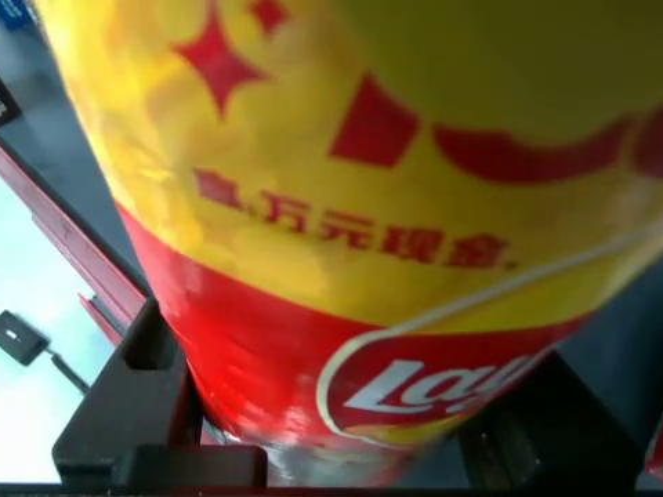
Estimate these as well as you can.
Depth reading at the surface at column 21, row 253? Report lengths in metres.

1.50

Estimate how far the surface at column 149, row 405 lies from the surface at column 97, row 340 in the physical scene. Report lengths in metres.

1.44

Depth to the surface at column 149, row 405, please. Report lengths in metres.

0.08

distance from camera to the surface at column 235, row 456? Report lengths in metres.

0.07

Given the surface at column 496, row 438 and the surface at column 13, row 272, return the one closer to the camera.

surface at column 496, row 438

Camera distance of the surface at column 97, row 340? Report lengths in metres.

1.32

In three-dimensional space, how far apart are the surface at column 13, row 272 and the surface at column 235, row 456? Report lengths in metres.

1.76

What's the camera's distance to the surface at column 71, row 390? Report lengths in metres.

1.23

